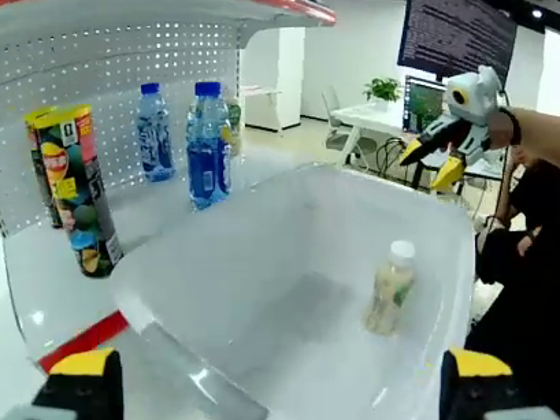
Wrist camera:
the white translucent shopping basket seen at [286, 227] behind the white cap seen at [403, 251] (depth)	10.2 cm
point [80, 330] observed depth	23.6 cm
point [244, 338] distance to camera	43.1 cm
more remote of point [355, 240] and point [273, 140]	point [273, 140]
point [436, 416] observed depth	13.0 cm
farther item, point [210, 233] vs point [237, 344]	point [237, 344]
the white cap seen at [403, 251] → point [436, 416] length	27.4 cm
